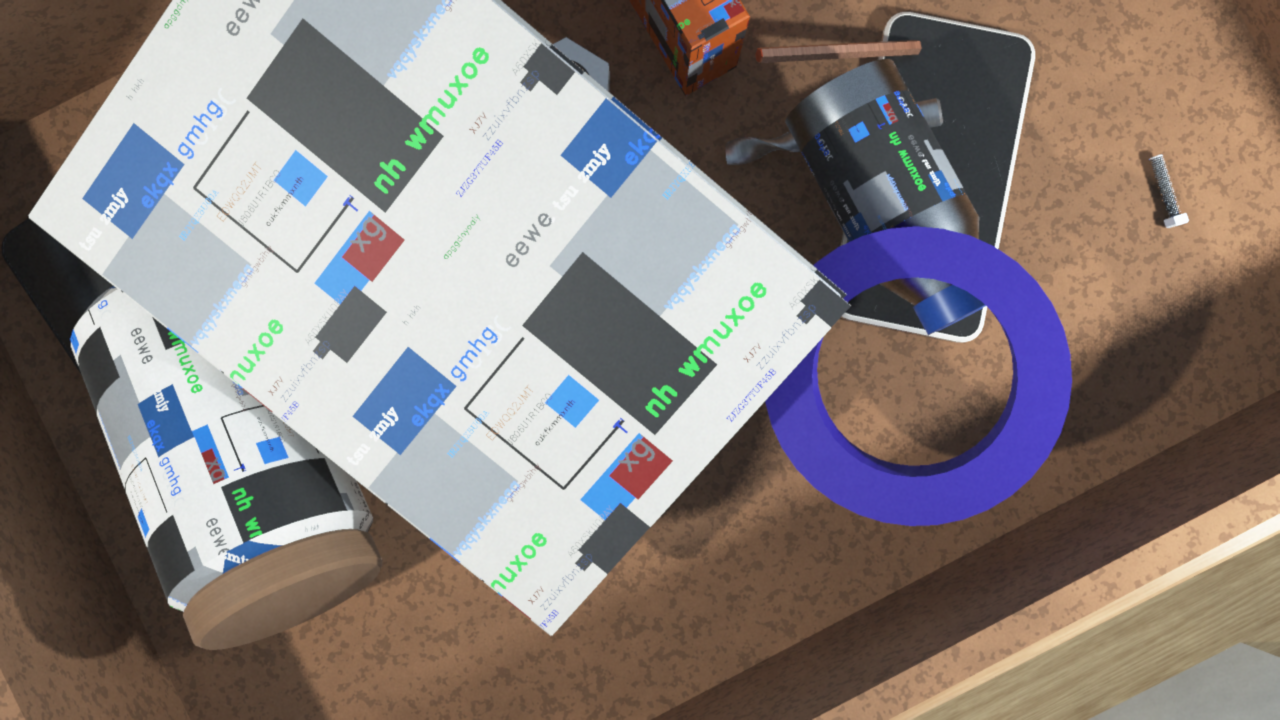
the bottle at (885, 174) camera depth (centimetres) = 48
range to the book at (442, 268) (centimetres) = 43
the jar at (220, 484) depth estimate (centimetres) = 44
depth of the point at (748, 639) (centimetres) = 55
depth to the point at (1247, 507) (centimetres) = 43
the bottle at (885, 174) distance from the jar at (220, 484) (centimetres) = 28
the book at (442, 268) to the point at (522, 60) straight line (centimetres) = 8
